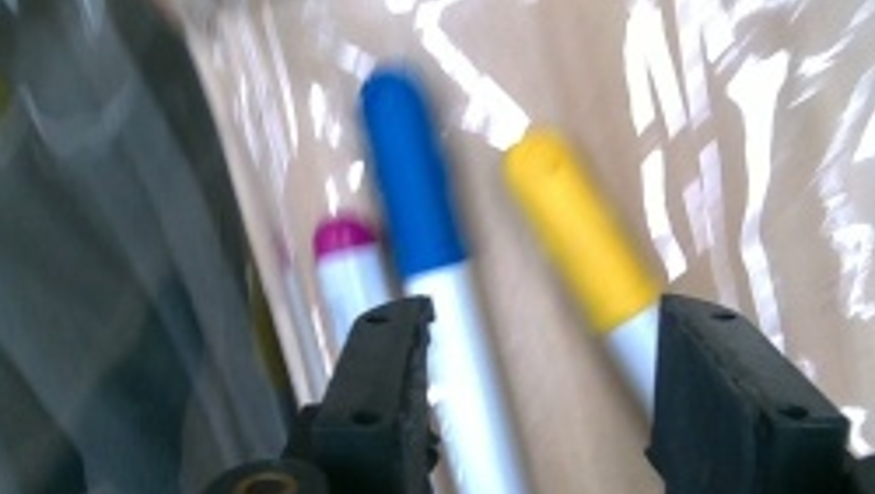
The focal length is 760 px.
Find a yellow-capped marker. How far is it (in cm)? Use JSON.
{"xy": [610, 278], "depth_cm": 16.4}
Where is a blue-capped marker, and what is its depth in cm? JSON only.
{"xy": [477, 432], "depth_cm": 17.5}
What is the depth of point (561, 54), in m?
0.173
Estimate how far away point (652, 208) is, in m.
0.174
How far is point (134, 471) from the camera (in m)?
0.221
